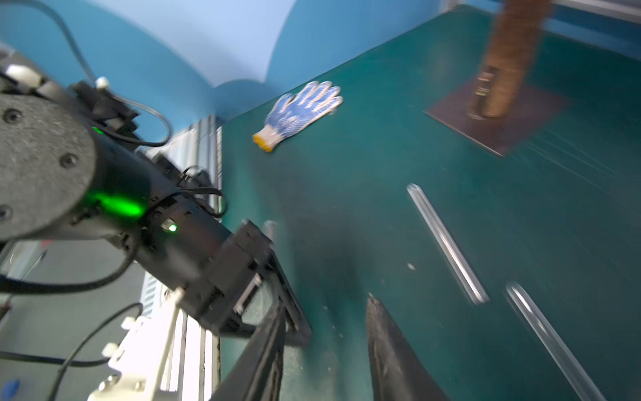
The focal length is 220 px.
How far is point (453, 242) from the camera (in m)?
0.279
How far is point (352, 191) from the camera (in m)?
0.365
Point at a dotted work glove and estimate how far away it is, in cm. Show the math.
Position in the image: (299, 112)
Edge pixels: (253, 139), (335, 85)
Apparent span = sqrt((335 - 253)^2 + (139 - 85)^2) = 98 px
True span: about 22.9 cm
Depth = focal length * true span / apparent span = 220 * 22.9 / 98 = 51.4 cm
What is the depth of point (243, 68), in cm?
57.1
